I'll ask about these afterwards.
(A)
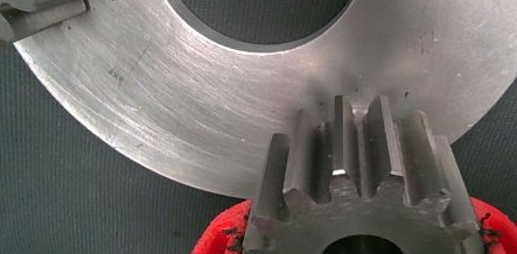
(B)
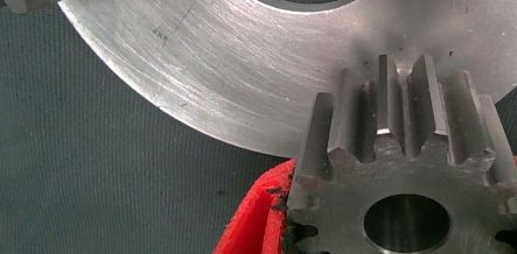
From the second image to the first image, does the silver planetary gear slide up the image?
No
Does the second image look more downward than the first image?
Yes
